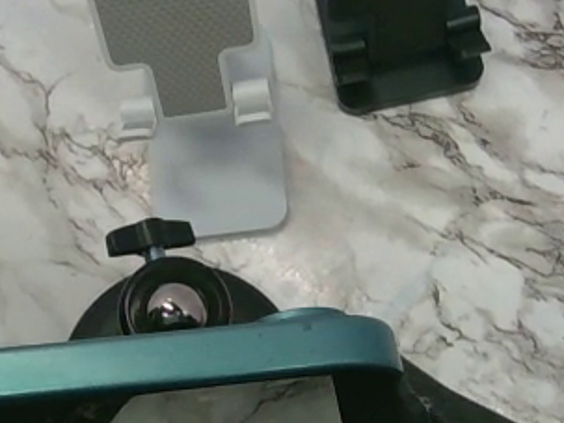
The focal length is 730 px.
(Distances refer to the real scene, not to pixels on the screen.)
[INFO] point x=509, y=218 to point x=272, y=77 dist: 13.3 cm
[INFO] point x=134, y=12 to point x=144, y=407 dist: 21.1 cm
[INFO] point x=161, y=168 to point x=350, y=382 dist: 25.6 cm
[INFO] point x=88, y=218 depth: 36.9 cm
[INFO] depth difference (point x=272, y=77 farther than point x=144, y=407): 26.6 cm
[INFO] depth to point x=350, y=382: 12.4 cm
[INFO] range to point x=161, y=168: 36.4 cm
